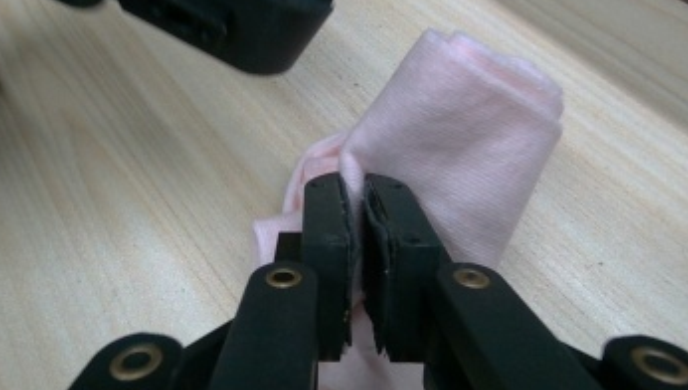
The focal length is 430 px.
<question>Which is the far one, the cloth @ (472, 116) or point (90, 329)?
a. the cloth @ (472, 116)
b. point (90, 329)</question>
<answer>b</answer>
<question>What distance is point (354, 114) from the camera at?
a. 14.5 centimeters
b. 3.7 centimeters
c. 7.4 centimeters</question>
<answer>a</answer>
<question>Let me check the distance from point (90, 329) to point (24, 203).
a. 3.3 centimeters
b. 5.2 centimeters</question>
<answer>b</answer>
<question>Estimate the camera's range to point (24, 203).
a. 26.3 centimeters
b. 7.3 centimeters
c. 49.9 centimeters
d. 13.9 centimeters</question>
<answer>d</answer>
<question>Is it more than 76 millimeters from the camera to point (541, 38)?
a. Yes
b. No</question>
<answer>a</answer>
